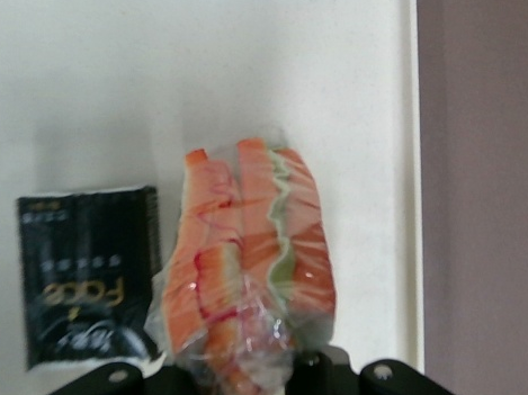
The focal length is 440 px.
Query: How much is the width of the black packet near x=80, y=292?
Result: Around 5.3 cm
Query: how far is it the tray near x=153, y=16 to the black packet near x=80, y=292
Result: Around 13.0 cm
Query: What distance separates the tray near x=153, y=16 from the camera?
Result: Around 20.9 cm
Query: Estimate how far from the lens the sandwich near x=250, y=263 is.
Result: Around 12.0 cm
